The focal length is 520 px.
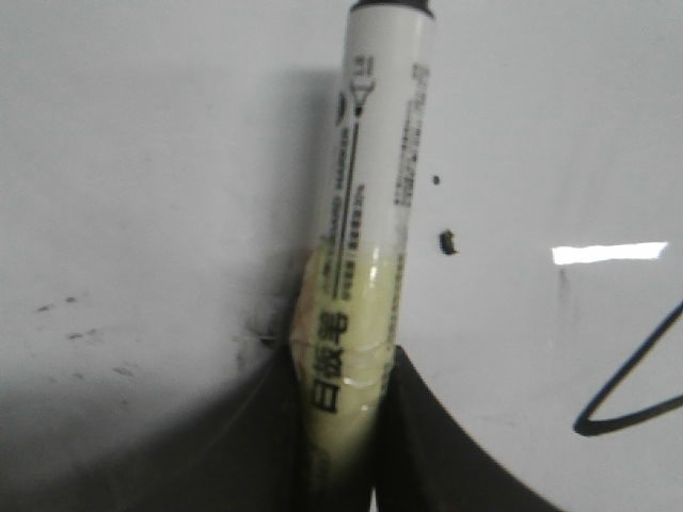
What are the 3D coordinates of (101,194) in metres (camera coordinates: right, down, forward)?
(-0.053, -0.009, 0.116)

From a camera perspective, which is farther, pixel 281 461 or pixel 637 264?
pixel 637 264

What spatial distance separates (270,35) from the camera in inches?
4.77

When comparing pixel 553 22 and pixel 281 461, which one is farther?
pixel 553 22

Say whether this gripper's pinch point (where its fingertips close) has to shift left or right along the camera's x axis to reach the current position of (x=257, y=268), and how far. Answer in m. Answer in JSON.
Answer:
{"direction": "left", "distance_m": 0.020}

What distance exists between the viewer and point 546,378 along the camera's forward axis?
14.8cm

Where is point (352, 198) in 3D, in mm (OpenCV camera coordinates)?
(2, -6, 94)

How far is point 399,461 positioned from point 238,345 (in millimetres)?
58

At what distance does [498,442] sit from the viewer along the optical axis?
0.146 metres

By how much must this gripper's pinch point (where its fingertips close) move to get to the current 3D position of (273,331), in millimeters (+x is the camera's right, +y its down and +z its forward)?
(-16, -10, 12)

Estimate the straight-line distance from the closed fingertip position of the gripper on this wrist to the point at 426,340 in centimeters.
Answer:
3.2

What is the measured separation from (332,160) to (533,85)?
0.070 meters

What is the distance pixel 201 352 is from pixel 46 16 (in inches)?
3.13

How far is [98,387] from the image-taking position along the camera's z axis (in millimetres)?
120

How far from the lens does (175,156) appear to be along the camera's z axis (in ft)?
0.390

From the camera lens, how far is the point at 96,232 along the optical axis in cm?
11.6

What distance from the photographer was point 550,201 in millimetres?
143

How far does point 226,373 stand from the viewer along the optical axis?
0.126m

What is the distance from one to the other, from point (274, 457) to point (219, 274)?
59 mm

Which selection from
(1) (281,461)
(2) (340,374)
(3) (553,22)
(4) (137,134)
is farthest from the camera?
(3) (553,22)

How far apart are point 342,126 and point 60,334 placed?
7.8 centimetres

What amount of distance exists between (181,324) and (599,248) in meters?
0.113

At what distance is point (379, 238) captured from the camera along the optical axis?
94 millimetres

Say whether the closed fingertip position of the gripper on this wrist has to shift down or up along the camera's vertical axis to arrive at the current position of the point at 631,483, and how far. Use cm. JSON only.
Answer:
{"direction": "down", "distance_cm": 4.2}

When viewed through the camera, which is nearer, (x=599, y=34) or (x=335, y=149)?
(x=335, y=149)

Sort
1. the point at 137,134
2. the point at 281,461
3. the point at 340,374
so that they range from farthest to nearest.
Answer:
the point at 137,134 → the point at 340,374 → the point at 281,461

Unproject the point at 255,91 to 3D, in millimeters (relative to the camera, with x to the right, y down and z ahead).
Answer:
(-20, -33, 122)
